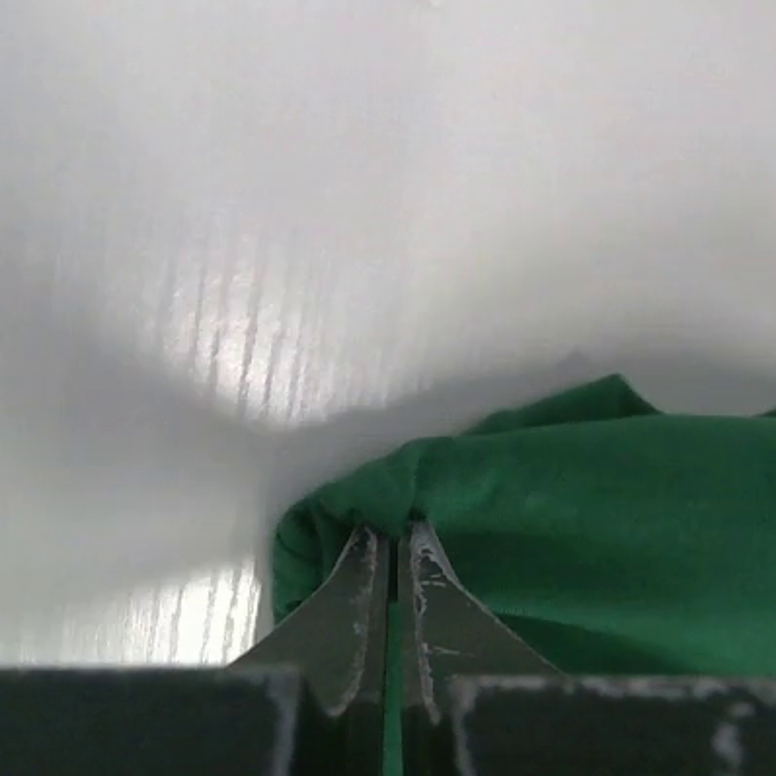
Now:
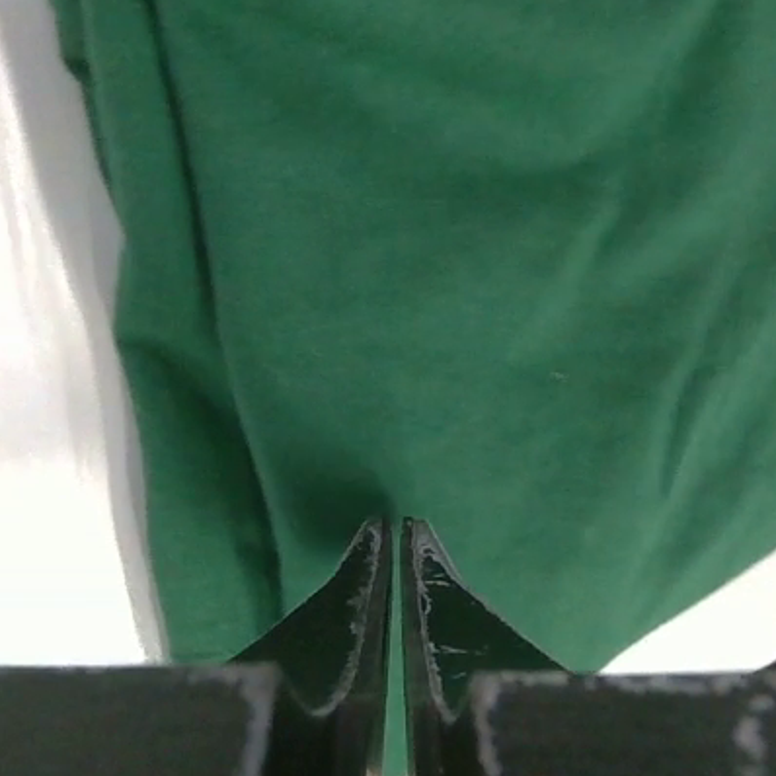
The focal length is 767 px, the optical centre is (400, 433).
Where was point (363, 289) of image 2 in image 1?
out of view
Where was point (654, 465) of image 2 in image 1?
out of view
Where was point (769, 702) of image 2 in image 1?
on the gripper
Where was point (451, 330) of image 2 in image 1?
out of view
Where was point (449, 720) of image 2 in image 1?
on the gripper
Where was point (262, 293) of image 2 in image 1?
out of view
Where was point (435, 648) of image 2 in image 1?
on the gripper
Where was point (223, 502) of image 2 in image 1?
out of view
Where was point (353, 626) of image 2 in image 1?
on the gripper
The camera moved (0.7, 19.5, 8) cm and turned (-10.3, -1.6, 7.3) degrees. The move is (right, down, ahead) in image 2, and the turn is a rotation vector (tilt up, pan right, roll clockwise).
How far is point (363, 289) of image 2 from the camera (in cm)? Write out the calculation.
Match in image 1: out of view, so can't triangulate
Estimated depth ~ 14.4 cm
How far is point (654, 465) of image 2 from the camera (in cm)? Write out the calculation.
Match in image 1: out of view, so can't triangulate
Estimated depth ~ 20.5 cm
